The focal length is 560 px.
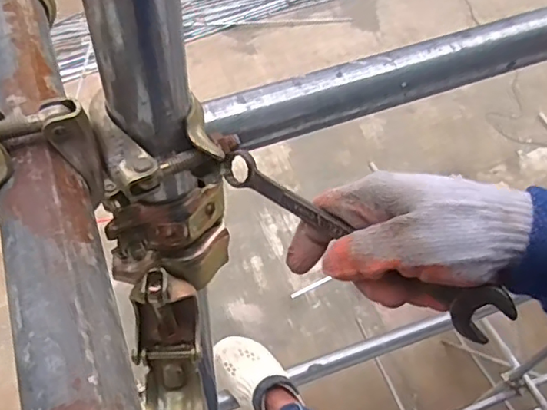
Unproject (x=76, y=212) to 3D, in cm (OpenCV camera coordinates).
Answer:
(-9.8, 0.4, 28.0)

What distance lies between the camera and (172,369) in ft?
1.387

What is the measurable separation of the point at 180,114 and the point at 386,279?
14.6 cm

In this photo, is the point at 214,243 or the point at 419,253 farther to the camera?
the point at 214,243

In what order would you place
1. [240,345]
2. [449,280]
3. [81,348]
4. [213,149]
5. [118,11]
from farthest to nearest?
[240,345] → [213,149] → [449,280] → [118,11] → [81,348]

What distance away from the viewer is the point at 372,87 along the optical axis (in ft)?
1.470

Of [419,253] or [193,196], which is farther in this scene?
[193,196]

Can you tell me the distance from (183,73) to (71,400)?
0.175m

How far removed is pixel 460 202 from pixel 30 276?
0.689 feet

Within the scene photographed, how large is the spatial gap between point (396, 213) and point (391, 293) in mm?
46

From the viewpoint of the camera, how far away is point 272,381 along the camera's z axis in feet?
3.615

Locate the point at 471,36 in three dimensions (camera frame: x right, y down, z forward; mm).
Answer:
(164, -140, 468)

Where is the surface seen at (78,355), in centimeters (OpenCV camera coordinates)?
(-7.9, 6.1, 23.0)

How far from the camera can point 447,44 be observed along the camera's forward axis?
464 millimetres

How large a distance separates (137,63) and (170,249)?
14.6 centimetres

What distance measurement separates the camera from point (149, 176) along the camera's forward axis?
0.309m

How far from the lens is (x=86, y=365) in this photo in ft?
0.749

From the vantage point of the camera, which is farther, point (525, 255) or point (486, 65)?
point (486, 65)

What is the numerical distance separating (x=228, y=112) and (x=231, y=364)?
2.689 ft

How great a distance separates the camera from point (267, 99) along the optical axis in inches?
17.08

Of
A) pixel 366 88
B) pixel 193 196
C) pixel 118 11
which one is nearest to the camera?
pixel 118 11

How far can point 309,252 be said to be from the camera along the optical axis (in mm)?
344

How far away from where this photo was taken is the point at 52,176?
28.5 cm
